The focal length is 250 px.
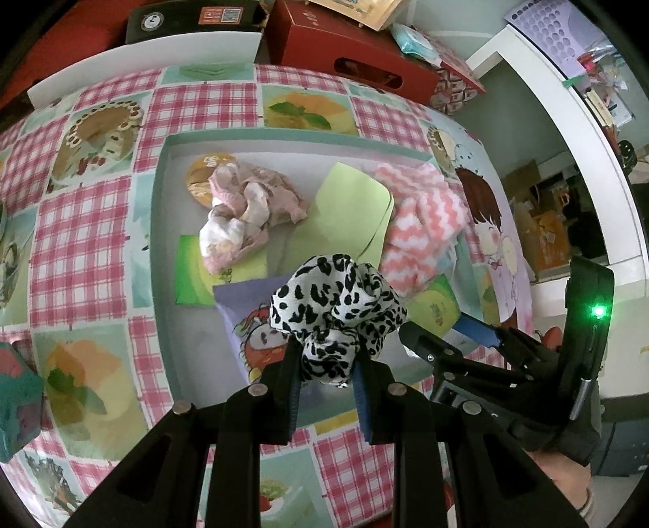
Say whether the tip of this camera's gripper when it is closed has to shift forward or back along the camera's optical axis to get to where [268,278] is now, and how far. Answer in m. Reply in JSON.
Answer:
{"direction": "forward", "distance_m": 0.021}

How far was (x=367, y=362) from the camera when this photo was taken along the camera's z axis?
93 millimetres

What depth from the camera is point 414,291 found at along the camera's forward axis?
0.21m

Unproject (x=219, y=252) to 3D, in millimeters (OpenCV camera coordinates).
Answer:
(-59, -15, 133)

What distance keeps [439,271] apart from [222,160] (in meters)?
0.21

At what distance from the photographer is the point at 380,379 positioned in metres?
0.08

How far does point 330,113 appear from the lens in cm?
24.7

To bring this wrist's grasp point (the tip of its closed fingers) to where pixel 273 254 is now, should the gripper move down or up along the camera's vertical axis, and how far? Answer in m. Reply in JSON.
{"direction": "up", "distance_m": 0.054}

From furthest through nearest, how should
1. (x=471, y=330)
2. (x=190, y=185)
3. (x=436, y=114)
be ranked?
(x=436, y=114) > (x=471, y=330) > (x=190, y=185)

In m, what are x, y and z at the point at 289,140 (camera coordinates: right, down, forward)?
(-0.030, -0.125, 0.198)

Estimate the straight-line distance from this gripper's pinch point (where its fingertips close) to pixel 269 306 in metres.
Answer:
0.04

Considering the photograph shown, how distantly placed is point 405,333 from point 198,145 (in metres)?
0.22

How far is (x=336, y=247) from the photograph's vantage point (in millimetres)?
197

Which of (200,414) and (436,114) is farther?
(436,114)

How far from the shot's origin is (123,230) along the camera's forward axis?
0.15 m

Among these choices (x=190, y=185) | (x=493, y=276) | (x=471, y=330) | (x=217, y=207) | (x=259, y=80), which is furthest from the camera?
(x=493, y=276)

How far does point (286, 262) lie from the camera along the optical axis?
0.19 m

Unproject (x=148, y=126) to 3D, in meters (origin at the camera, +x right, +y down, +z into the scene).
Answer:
(-0.173, -0.151, 0.165)

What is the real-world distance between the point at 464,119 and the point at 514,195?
31.82 inches

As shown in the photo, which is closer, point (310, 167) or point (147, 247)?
point (147, 247)

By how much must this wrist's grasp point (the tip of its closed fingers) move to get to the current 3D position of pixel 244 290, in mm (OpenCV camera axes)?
(-46, -28, 10)

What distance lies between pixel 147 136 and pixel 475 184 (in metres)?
0.45

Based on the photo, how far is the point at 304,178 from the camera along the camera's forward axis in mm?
214

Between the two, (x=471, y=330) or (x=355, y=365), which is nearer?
(x=355, y=365)

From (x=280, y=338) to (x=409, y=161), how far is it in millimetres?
249

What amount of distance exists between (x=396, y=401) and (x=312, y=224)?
146 millimetres

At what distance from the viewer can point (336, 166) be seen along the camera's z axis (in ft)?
0.59
